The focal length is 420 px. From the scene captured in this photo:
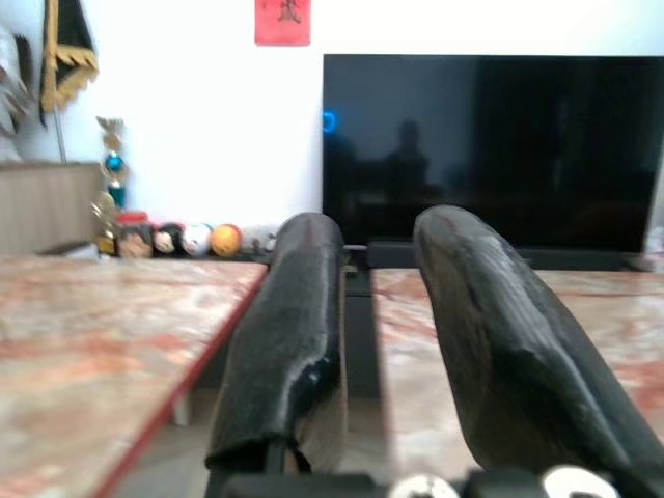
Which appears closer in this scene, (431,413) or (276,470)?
(276,470)

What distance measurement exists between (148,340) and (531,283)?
1.835 feet

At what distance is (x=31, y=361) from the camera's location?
19.09 inches

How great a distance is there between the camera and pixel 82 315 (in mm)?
614

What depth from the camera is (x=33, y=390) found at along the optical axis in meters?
0.43

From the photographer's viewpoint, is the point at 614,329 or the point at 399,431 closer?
the point at 399,431

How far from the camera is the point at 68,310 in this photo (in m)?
0.63

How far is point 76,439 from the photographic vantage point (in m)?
0.36

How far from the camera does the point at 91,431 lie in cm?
37.0

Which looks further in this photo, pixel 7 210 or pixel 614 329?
pixel 7 210

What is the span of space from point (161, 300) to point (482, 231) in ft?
2.26

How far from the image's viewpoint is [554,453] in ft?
0.22

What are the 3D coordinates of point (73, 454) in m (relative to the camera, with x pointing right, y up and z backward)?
(-0.216, -0.179, -0.343)

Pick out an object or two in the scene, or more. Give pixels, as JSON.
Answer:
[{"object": "dark TV", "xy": [488, 145]}]

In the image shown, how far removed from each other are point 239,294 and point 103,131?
1.14 meters

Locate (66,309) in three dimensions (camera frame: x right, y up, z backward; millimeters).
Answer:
(-410, -106, -636)

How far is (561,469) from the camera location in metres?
0.06

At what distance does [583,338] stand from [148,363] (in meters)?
0.50
